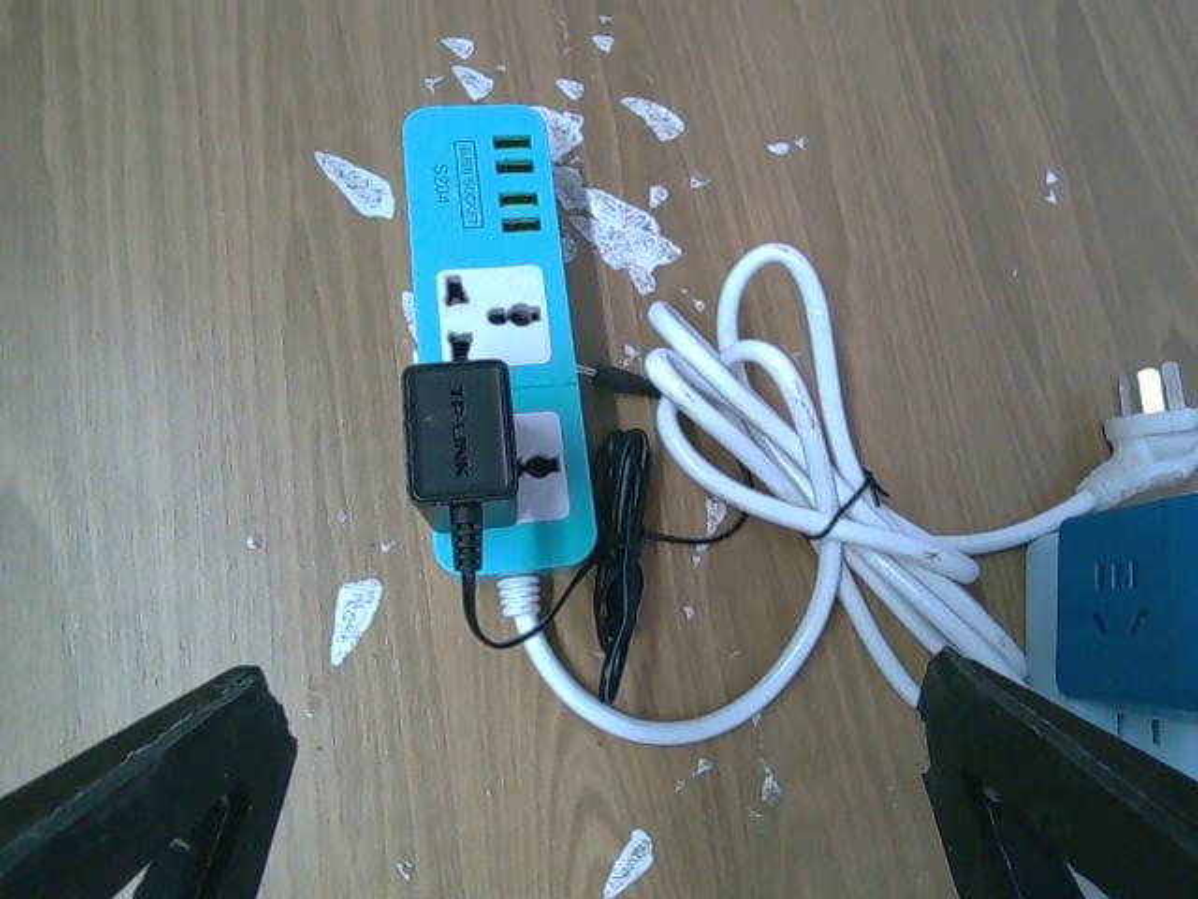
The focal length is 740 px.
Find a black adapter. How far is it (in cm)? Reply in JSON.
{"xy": [453, 431], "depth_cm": 17.3}
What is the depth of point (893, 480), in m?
0.271
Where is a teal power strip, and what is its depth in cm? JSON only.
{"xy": [496, 309], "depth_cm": 23.4}
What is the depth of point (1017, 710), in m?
0.074
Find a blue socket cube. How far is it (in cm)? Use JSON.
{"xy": [1124, 620], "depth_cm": 21.2}
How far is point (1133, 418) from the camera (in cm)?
27.0
